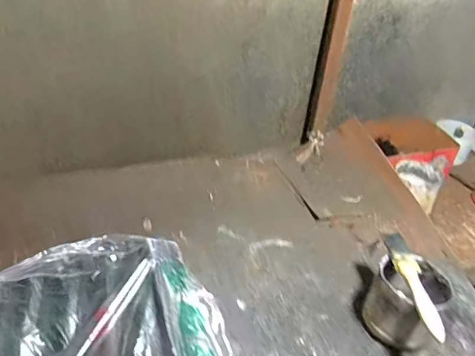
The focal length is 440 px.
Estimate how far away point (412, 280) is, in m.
0.527
